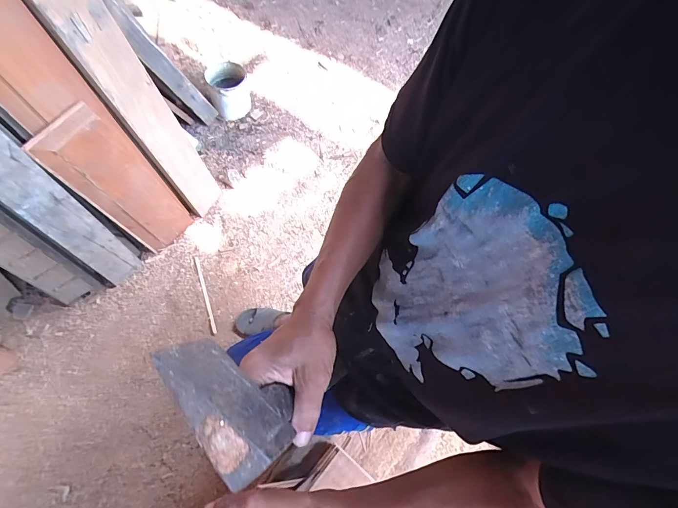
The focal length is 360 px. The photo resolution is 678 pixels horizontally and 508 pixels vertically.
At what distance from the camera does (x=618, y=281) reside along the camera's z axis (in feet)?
0.622

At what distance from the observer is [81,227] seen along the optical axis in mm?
1059

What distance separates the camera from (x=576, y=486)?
257mm

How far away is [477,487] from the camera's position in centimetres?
35.1

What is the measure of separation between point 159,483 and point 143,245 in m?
0.764

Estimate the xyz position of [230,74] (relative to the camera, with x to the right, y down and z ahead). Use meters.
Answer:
(-0.483, -0.799, 1.616)

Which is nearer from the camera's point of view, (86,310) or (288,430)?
(288,430)

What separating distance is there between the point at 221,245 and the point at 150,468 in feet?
2.490

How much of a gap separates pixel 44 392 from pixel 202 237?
0.695 m

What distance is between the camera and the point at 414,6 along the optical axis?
2100 millimetres

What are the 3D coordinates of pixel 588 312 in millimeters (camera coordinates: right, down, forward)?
(139, 32, 201)

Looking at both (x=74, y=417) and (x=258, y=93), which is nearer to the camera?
(x=74, y=417)

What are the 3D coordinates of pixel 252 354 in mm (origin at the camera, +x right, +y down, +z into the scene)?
(-81, 94, 338)

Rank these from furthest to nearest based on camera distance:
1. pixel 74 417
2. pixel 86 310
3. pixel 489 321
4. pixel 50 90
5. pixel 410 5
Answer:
pixel 410 5, pixel 86 310, pixel 74 417, pixel 50 90, pixel 489 321

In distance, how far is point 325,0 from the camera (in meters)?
2.105

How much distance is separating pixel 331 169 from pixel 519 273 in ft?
4.665

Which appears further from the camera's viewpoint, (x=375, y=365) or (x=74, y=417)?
(x=74, y=417)

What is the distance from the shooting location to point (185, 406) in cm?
24.0

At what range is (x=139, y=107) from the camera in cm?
101.9

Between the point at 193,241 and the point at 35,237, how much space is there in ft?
1.540

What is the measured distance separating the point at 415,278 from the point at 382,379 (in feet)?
0.593

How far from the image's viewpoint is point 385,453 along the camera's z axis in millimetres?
596

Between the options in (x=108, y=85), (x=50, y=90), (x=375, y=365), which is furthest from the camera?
(x=108, y=85)
